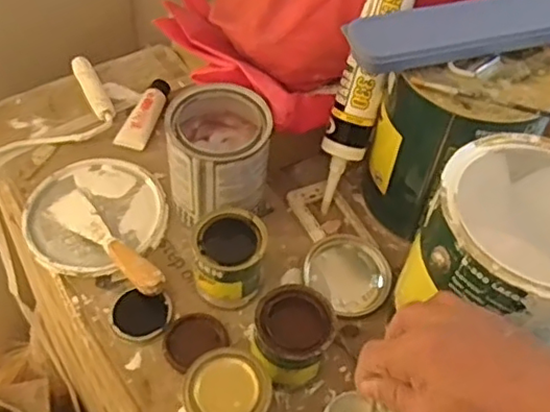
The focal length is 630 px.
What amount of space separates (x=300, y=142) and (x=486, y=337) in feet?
1.502

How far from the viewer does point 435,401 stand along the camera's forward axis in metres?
0.380

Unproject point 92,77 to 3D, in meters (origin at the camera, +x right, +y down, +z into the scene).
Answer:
(-0.235, -0.165, 0.815)

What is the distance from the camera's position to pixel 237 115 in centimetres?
69.0

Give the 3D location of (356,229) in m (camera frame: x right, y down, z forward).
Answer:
(0.092, 0.027, 0.720)

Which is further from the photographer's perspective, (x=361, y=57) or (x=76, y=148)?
(x=76, y=148)

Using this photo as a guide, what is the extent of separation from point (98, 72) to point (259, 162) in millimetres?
325

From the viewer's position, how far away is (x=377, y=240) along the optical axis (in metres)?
0.717

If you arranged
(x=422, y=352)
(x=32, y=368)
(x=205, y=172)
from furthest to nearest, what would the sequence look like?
(x=32, y=368), (x=205, y=172), (x=422, y=352)

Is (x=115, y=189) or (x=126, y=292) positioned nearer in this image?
(x=126, y=292)

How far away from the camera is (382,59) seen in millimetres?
570

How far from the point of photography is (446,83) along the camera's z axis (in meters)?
0.585

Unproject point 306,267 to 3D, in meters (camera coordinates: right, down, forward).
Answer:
(0.033, 0.064, 0.662)

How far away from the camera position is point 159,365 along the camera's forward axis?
60.6 cm

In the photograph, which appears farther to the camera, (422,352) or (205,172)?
(205,172)

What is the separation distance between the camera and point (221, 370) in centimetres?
51.3

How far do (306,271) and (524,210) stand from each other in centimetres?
22.3

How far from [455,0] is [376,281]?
30.0 centimetres

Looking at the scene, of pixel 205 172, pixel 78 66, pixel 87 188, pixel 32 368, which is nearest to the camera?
pixel 205 172

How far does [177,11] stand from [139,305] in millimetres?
359

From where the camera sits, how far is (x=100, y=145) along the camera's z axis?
0.758m

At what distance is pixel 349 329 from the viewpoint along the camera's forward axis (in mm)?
647

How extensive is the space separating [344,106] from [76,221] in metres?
0.314
